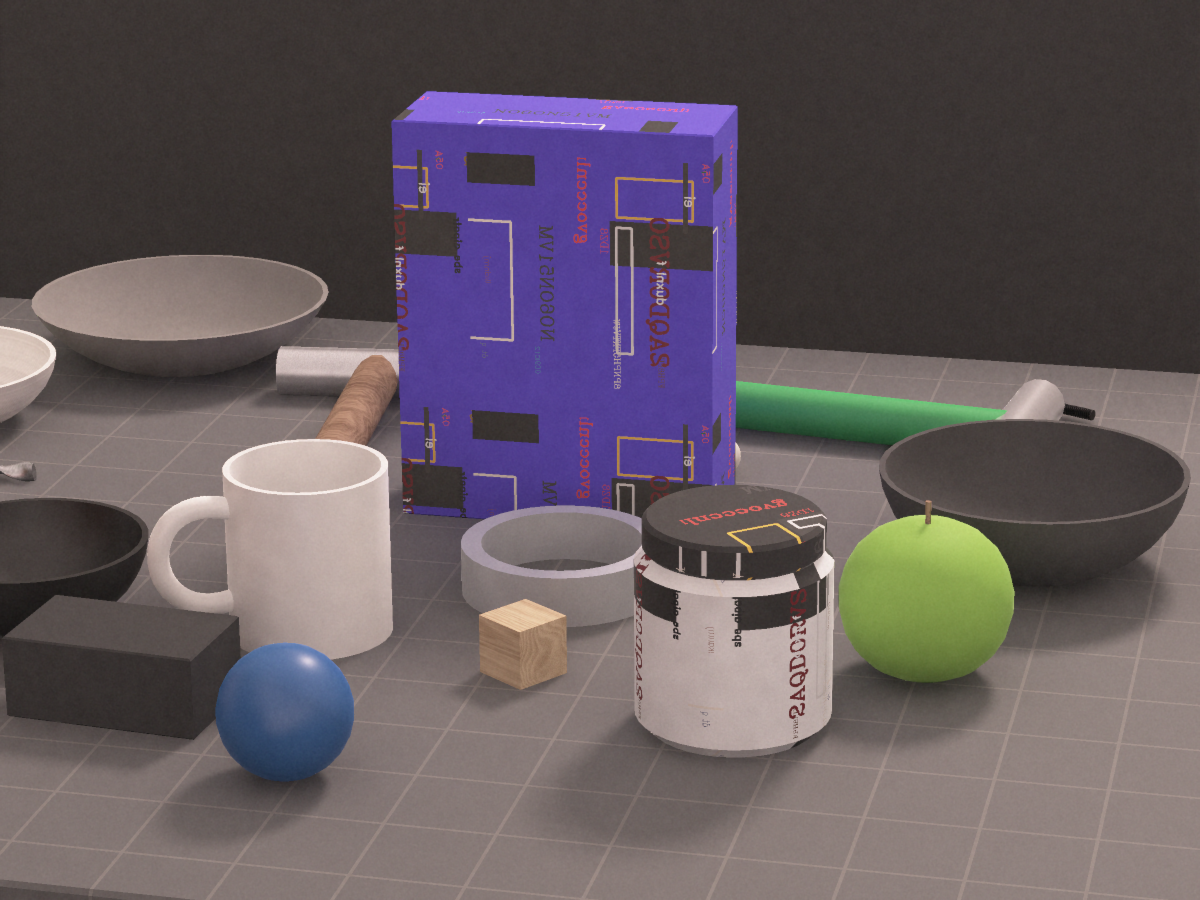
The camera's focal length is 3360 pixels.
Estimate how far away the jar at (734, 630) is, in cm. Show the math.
Actual size ≈ 11.8 cm
Edges: (734, 485), (734, 756)
Size in the image = 756 - 485 = 271 px
Depth = focal length * actual size / size in the image = 3360 * 11.8 / 271 = 146.3 cm
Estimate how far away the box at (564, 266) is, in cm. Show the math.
Actual size ≈ 19.9 cm
Edges: (564, 98), (564, 505)
Size in the image = 505 - 98 = 407 px
Depth = focal length * actual size / size in the image = 3360 * 19.9 / 407 = 164.3 cm
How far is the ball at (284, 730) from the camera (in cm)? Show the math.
Actual size ≈ 5.5 cm
Edges: (284, 643), (284, 780)
Size in the image = 780 - 643 = 137 px
Depth = focal length * actual size / size in the image = 3360 * 5.5 / 137 = 134.9 cm
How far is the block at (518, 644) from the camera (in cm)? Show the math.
Actual size ≈ 3.8 cm
Edges: (480, 644), (566, 644)
Size in the image = 566 - 480 = 86 px
Depth = focal length * actual size / size in the image = 3360 * 3.8 / 86 = 148.5 cm
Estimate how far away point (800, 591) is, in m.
1.38
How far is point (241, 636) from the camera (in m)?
1.51
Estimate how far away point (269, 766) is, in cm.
135.9
